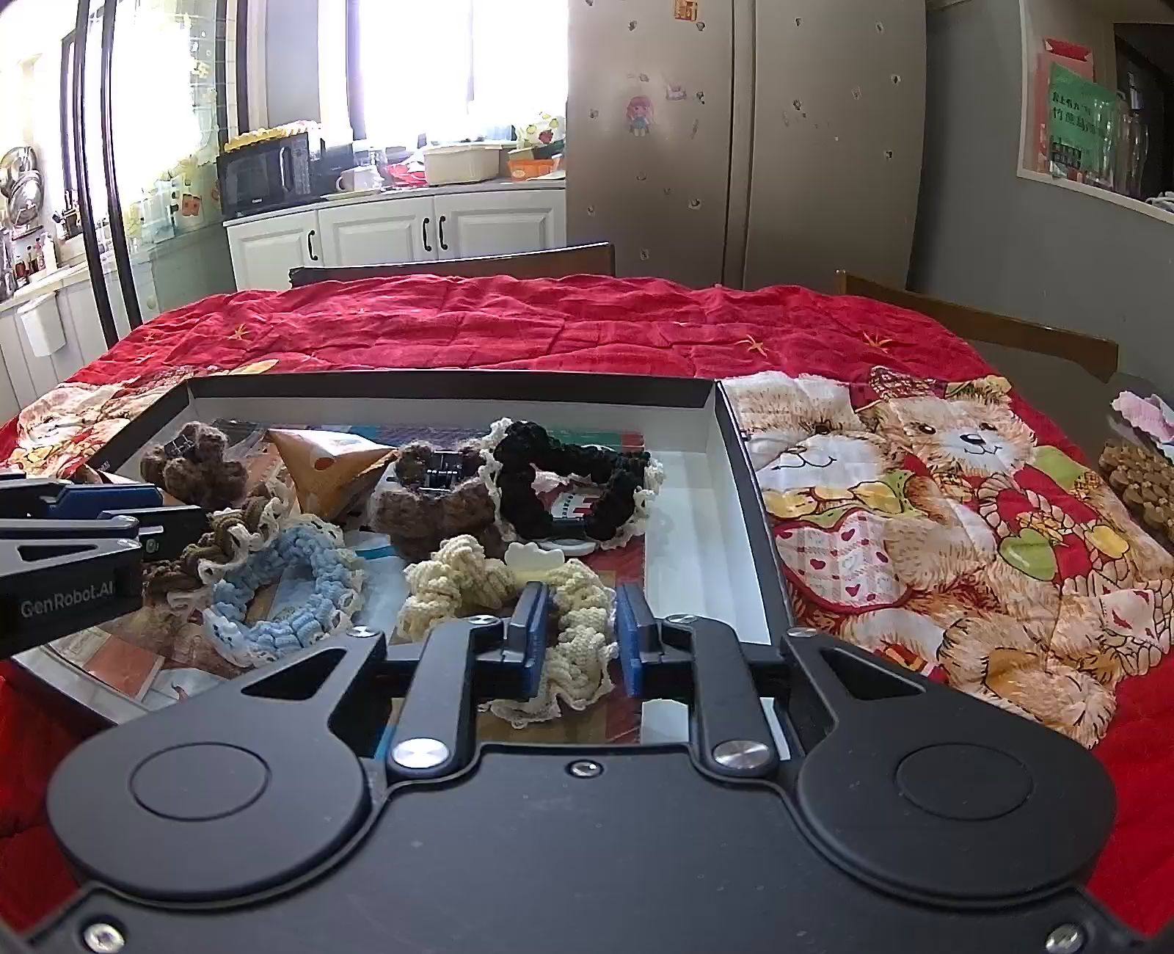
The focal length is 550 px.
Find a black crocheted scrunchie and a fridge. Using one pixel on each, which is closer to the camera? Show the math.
Black crocheted scrunchie: at (527, 448), depth ≈ 20.4 cm
Fridge: at (743, 144), depth ≈ 110.7 cm
Depths: 20.4 < 110.7
Closer to the camera: black crocheted scrunchie
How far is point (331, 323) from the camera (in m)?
0.45
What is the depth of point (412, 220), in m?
1.62
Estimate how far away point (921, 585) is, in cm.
18.9
